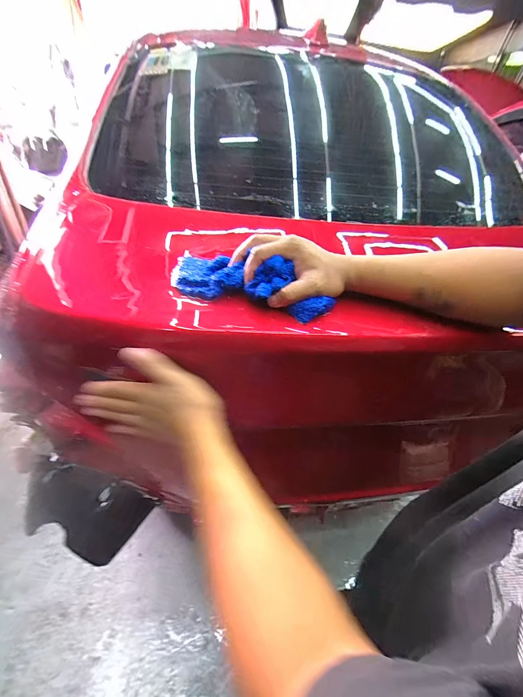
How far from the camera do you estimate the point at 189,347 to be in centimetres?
37.2

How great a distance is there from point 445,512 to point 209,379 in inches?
12.96

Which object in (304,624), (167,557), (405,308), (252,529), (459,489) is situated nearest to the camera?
(304,624)

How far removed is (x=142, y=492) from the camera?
0.662m

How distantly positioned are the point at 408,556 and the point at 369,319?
0.314 m

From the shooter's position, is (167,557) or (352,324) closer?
(352,324)

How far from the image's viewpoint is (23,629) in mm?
895

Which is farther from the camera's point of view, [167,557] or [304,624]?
[167,557]

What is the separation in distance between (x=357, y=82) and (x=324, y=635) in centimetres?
80.3

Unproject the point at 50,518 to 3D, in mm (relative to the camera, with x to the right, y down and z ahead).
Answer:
(-462, 373, 637)

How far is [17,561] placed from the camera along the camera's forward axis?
1.013 meters

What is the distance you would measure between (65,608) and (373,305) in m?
1.306

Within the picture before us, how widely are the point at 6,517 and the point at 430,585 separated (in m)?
1.469

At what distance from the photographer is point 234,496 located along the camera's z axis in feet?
0.942

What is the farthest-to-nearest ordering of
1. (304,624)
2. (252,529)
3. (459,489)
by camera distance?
(459,489) > (252,529) > (304,624)

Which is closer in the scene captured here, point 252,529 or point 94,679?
point 252,529

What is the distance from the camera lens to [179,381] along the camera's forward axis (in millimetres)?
343

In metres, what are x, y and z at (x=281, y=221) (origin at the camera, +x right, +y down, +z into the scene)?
(0.042, -0.262, 0.600)

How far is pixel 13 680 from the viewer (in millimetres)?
815

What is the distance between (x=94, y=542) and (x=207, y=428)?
1.732 ft

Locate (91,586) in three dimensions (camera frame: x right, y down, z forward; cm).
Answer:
(-57.7, 80.7, 98.5)

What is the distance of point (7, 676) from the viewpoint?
82.2 centimetres

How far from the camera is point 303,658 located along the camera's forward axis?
196 millimetres
